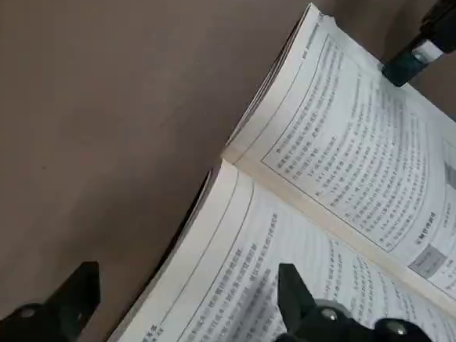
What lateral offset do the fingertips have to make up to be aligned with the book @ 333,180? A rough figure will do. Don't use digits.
Right by nine centimetres.
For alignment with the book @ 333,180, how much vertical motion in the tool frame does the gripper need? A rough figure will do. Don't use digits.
Up by four centimetres.
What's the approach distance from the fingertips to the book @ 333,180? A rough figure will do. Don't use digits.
Five centimetres.
